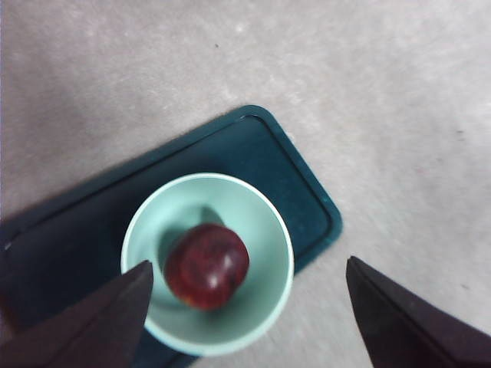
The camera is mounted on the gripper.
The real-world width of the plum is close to 54 millimetres.
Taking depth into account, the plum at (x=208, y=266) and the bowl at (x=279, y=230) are 64 millimetres apart.
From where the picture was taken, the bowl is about 273 millimetres away.
